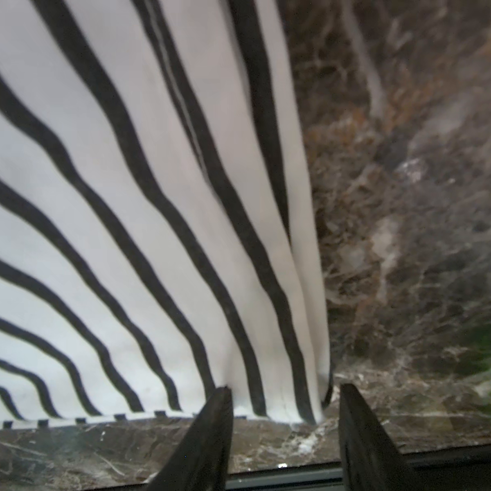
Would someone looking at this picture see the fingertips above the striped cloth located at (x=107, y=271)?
No.
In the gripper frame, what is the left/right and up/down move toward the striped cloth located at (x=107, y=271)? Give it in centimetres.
It's 5.3 centimetres left and 4.4 centimetres up.
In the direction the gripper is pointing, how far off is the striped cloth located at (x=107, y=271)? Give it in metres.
The striped cloth located at (x=107, y=271): 0.007 metres.
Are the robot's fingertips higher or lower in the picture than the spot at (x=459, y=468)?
The robot's fingertips are higher in the picture.
